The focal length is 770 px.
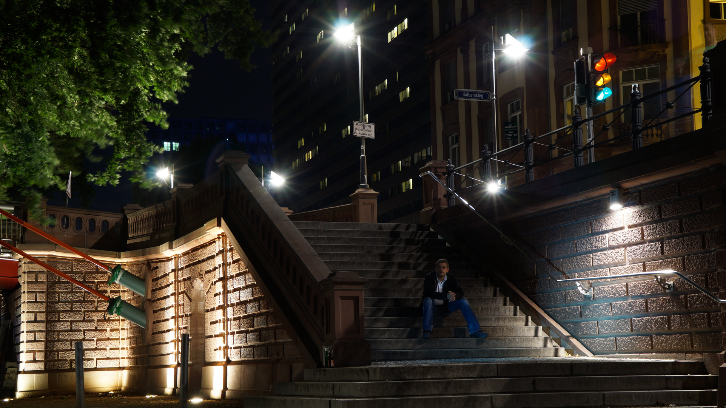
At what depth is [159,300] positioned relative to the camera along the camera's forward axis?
1995cm

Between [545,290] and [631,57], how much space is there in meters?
17.3

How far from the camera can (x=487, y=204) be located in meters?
15.1

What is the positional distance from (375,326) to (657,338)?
424 centimetres

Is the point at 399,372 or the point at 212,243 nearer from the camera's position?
the point at 399,372

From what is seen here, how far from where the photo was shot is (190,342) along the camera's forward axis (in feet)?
57.8

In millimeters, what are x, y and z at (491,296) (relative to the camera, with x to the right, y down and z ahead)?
(2361, 1698, 14141)

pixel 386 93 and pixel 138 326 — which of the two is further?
pixel 386 93

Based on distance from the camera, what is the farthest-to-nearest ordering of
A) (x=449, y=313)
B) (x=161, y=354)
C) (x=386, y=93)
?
(x=386, y=93), (x=161, y=354), (x=449, y=313)

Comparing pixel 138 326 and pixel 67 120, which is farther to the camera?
pixel 138 326

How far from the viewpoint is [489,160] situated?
16391mm

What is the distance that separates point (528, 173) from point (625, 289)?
3552 millimetres

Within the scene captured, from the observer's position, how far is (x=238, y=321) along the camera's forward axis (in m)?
15.1

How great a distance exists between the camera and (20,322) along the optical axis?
864 inches

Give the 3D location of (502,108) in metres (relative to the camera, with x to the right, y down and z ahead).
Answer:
(6.26, -4.25, 34.44)

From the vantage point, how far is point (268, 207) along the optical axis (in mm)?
13758

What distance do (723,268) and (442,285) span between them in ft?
13.9

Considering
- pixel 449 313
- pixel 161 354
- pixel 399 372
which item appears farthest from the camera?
pixel 161 354

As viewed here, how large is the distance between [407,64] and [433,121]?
1293 inches

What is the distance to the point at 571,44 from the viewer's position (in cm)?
3016

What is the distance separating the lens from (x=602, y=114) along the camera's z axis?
484 inches

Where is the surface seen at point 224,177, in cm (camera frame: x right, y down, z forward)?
(-288, -55, 1603)

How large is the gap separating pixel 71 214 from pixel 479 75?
66.8ft
